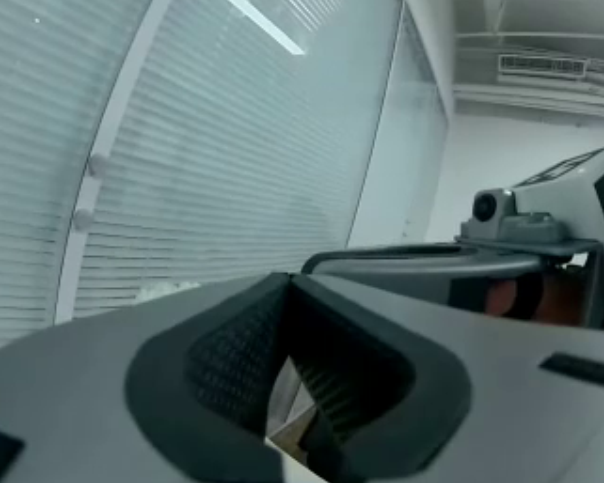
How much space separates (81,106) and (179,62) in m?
0.209

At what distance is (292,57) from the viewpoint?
0.675 meters

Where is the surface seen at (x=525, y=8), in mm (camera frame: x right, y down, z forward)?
(2364, -2106, 1773)

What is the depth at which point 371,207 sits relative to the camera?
4.767ft

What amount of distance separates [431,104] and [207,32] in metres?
2.217

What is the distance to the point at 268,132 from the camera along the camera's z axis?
70.9 centimetres

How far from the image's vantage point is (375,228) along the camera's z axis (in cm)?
158.8

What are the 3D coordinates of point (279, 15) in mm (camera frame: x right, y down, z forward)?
(-57, -583, 580)

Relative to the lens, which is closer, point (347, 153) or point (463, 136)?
point (347, 153)

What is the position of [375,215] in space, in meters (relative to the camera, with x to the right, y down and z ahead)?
(0.397, -0.132, 1.536)

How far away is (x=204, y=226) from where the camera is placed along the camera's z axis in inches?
25.76

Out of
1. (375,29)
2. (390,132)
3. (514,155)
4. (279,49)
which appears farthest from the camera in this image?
(514,155)

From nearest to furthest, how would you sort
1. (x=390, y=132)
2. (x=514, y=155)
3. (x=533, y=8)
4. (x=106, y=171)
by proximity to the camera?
(x=106, y=171) < (x=390, y=132) < (x=533, y=8) < (x=514, y=155)

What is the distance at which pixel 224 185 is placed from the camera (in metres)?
0.658

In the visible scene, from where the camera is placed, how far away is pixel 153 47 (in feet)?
1.289

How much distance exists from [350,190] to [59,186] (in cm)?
104.9

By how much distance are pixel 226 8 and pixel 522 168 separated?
11.887 ft

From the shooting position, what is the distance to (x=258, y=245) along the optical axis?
835mm

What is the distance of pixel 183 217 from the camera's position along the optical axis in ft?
1.962

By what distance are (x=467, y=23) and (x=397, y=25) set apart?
2070mm

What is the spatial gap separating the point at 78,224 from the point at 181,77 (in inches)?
13.21

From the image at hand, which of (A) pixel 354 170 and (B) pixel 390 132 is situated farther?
(B) pixel 390 132

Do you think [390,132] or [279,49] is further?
[390,132]
